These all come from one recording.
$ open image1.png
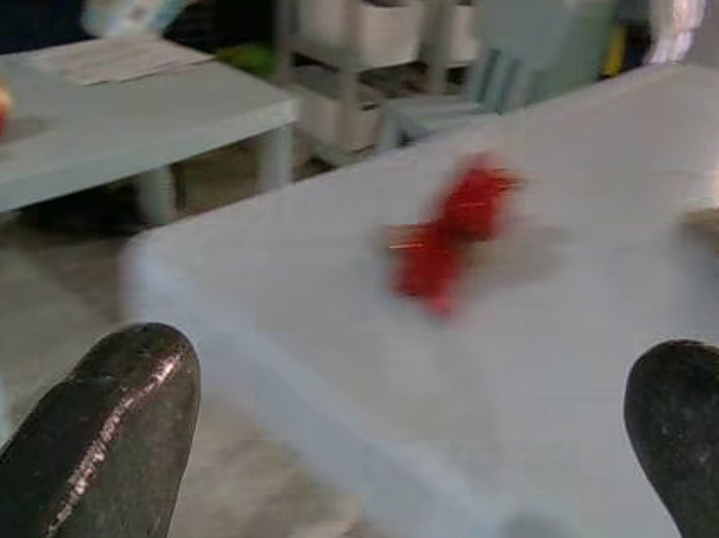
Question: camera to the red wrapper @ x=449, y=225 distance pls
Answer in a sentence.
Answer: The red wrapper @ x=449, y=225 sits 0.283 meters from the camera.

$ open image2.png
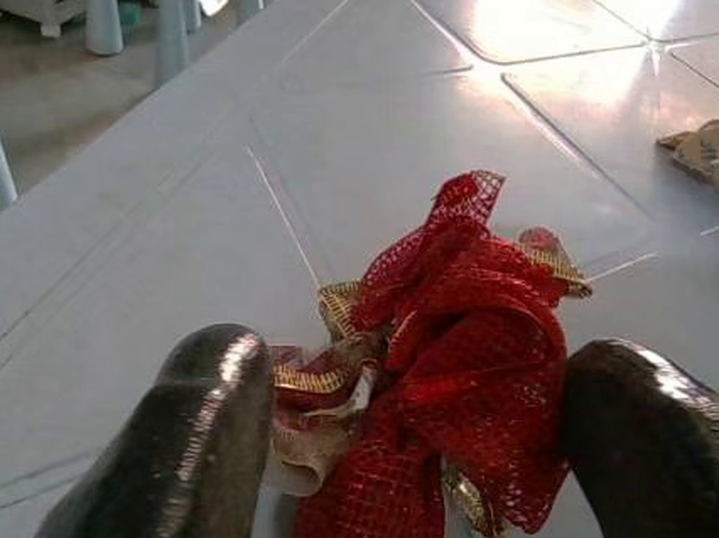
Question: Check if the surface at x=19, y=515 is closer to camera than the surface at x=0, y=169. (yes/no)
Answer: Yes.

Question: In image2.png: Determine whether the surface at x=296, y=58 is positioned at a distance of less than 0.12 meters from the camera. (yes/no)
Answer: No.

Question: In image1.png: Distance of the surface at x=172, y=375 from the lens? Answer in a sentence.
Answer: The z-distance from the camera to the surface at x=172, y=375 is 0.089 meters.

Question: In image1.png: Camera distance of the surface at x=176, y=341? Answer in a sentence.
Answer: In camera coordinates, the surface at x=176, y=341 has a depth of 0.096 meters.

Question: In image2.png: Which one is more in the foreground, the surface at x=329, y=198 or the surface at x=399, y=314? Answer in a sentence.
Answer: In the comparison between the surface at x=329, y=198 and the surface at x=399, y=314, the closer to the camera is the surface at x=399, y=314.

